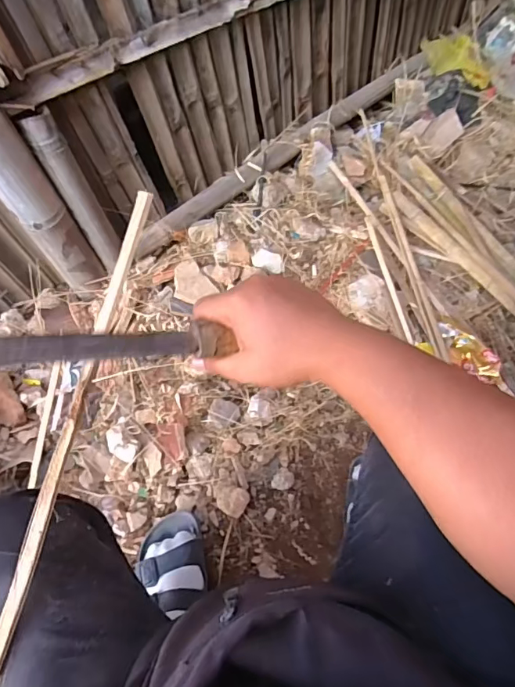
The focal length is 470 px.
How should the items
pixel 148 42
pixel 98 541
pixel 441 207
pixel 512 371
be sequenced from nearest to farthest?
1. pixel 98 541
2. pixel 148 42
3. pixel 512 371
4. pixel 441 207

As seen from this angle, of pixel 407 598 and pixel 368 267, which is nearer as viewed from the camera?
pixel 407 598

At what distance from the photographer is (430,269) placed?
0.918 m

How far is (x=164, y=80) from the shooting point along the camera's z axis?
784mm

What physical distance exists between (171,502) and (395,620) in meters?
0.497

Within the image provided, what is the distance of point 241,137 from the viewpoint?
0.965 m

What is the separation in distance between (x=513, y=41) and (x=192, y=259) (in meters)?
0.988

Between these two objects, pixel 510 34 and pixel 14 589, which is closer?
pixel 14 589

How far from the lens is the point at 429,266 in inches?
36.71

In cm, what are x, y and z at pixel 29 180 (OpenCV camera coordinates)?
(-33.7, -24.1, 70.0)

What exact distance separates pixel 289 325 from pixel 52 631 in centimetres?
29.7

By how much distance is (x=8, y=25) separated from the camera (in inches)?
23.99

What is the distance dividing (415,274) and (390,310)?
0.312ft

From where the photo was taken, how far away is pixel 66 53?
66.8 cm

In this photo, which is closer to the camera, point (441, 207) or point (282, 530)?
point (282, 530)

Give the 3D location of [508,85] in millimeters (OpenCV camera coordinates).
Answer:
(573, -589, 1082)

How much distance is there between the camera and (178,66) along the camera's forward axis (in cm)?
78.5

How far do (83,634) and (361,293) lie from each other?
2.271 feet

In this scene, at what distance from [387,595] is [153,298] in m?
0.664

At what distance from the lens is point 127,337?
0.356m

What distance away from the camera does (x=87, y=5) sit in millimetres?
646

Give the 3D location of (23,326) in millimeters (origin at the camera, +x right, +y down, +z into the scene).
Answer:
(-433, -31, 879)

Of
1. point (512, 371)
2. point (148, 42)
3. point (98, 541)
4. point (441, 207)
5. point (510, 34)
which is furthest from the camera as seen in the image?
point (510, 34)
